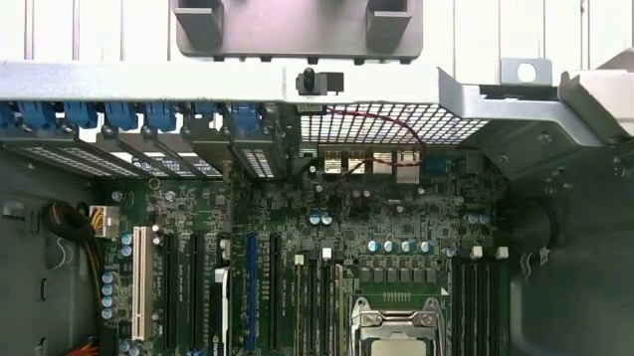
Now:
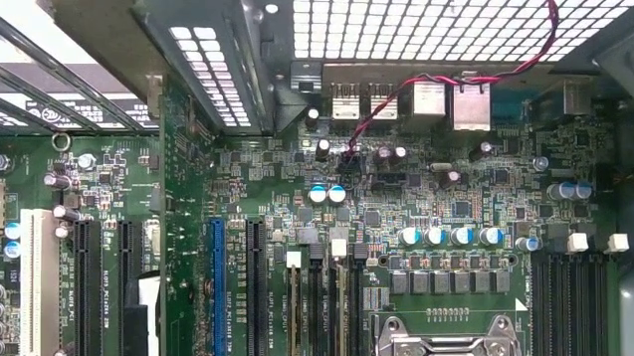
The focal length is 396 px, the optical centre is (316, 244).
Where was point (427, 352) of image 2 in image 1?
[382, 320]
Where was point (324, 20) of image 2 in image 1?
[318, 129]
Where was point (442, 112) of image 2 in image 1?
[390, 172]
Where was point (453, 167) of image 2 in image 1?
[401, 202]
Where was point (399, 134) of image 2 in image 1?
[367, 181]
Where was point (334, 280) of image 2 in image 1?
[324, 273]
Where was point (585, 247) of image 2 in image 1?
[481, 255]
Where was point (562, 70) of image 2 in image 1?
[463, 147]
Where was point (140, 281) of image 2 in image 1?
[216, 270]
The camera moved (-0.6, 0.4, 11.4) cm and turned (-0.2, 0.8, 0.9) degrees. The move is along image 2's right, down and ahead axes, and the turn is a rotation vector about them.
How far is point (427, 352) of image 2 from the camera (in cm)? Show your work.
Match in image 1: (382, 320)
Lens distortion: small
Without the rotation = (382, 320) rotated by (0.2, -0.8, -0.9) degrees = (377, 317)
Parallax in x = 377 - 427 = -50 px
Pixels from centre = 377 - 316 = 61 px
Depth = (focal length * move right - pixels from centre * move ahead) / parallax = (396 * (-0.6) - 61 * 11.4) / (-50) = (-237.6 - 695.4) / (-50) = -933 / (-50) = 18.7 cm
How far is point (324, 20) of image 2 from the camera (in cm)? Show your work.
Match in image 1: (318, 129)
Lens distortion: small
Without the rotation = (318, 129) rotated by (0.2, -0.8, -0.9) degrees = (311, 128)
Parallax in y = 128 - 20 = 108 px
Pixels from centre = 128 - 244 = -116 px
Depth = (focal length * move down - pixels from centre * move ahead) / parallax = (396 * 0.4 - (-116) * 11.4) / 108 = (158.4 - (-1322.4)) / 108 = 1480.8 / 108 = 13.7 cm
